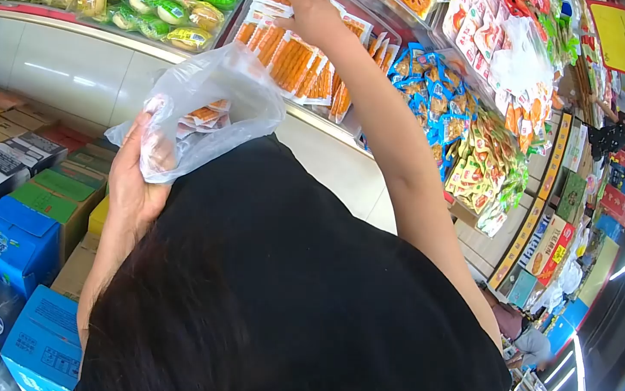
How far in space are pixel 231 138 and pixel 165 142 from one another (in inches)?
4.41

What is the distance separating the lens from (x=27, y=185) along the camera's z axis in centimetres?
43.7

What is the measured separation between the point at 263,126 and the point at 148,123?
22.5cm

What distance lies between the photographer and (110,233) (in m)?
0.22

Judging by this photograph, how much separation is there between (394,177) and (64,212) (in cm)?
76.5

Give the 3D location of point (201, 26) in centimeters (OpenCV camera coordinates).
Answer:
(-17.9, -29.4, 35.9)

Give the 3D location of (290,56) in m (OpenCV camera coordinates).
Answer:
(-0.029, -0.233, 0.399)

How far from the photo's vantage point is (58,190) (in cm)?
51.7

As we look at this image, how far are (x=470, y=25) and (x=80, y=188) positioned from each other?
1.11m

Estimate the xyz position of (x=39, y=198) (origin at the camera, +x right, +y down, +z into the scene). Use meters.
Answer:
(-0.764, 0.013, 0.443)

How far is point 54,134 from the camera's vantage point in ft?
2.52

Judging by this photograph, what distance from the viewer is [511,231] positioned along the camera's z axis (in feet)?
4.96

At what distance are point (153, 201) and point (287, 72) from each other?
11.88 inches

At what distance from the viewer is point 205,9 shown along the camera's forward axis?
33.8cm

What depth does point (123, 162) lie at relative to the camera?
0.674 feet

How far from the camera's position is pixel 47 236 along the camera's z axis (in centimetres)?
37.5

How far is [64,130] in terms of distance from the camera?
828 millimetres
